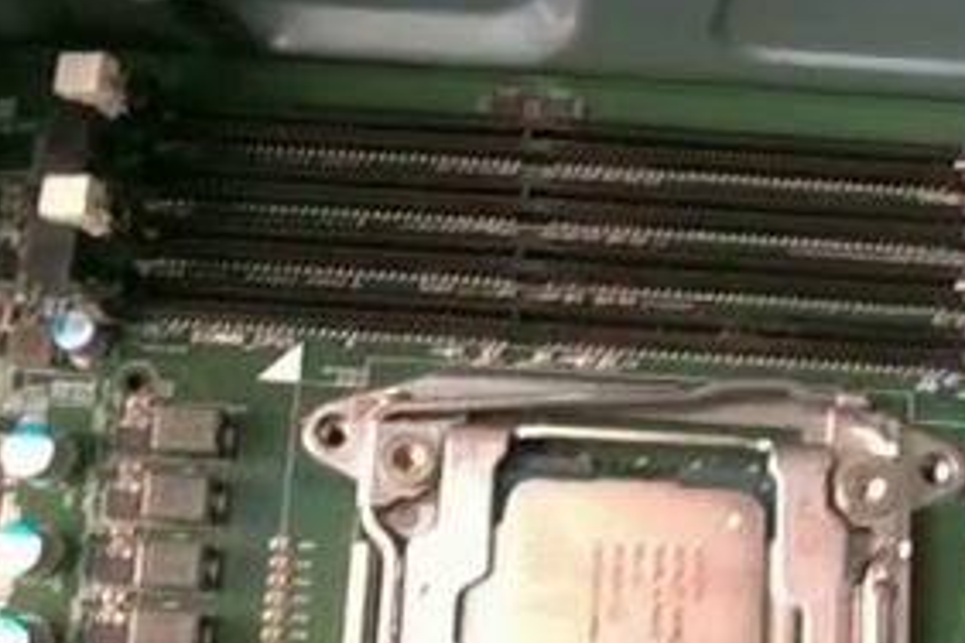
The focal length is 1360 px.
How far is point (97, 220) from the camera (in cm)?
20.2
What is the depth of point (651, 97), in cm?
22.3
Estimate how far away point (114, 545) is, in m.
0.21
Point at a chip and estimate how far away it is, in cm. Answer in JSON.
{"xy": [614, 613], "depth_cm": 19.9}
